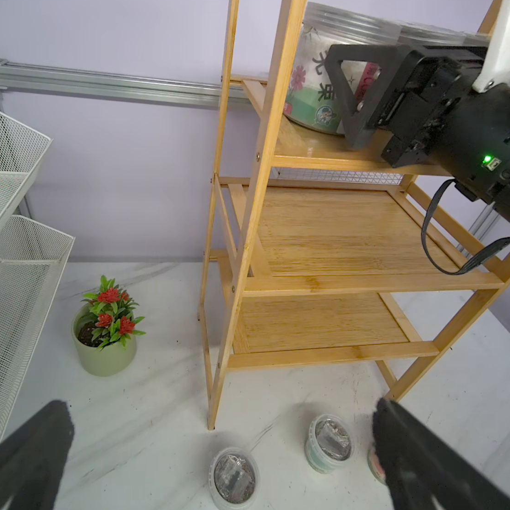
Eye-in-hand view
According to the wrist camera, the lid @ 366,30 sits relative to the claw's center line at 11.8cm up.
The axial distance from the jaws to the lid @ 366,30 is 22.0cm.
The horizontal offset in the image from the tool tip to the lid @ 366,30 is 10.8cm right.
